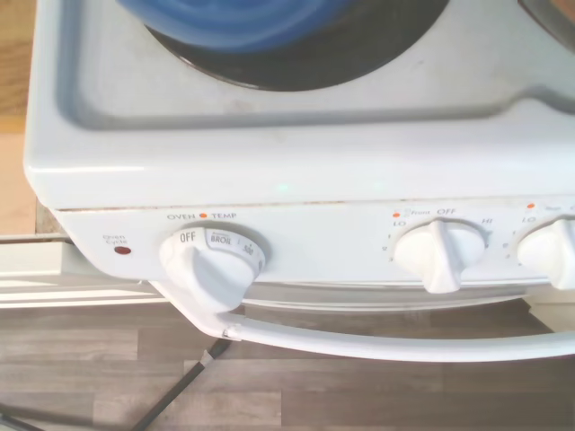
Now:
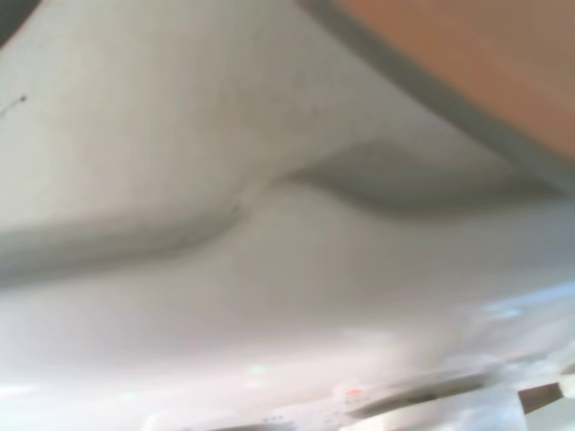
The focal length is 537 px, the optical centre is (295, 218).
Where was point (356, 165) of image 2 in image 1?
[547, 98]
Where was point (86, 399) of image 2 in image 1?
[439, 165]
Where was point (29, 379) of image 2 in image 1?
[424, 152]
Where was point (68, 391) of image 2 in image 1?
[435, 159]
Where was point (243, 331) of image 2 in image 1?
[502, 147]
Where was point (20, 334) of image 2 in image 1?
[423, 136]
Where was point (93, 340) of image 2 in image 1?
[448, 142]
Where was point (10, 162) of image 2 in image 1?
[413, 84]
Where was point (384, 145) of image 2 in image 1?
[560, 91]
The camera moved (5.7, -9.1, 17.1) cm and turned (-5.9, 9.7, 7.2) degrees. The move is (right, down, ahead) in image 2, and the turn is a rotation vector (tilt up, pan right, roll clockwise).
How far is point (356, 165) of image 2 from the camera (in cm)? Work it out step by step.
In image 1: (547, 98)
Lens distortion: small
With the camera's turn undone = (547, 98) rotated by (5.9, -9.7, -7.2) degrees = (430, 23)
Shift in y = 23 - 165 = -142 px
Pixels from centre = 23 - 218 = -195 px
Depth = (focal length * move down - pixels from centre * move ahead) / shift = (537 * (-9.1) - (-195) * 17.1) / (-142) = (-4886.7 - (-3334.5)) / (-142) = -1552.2 / (-142) = 10.9 cm
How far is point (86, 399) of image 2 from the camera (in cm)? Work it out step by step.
In image 1: (439, 165)
Lens distortion: small
With the camera's turn undone = (439, 165) rotated by (5.9, -9.7, -7.2) degrees = (336, 99)
Shift in y = 99 - 399 = -300 px
Pixels from centre = 99 - 218 = -119 px
Depth = (focal length * move down - pixels from centre * move ahead) / shift = (537 * (-9.1) - (-119) * 17.1) / (-300) = (-4886.7 - (-2034.9)) / (-300) = -2851.8 / (-300) = 9.5 cm
